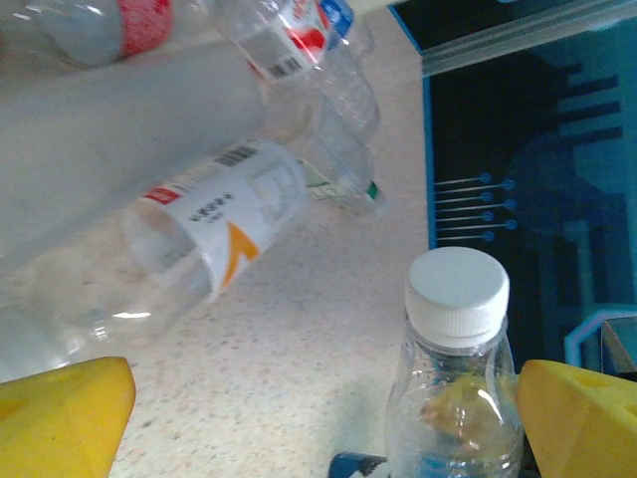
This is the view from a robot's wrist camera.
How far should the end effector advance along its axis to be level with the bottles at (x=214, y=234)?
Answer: 4.0 inches
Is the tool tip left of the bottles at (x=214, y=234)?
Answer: no
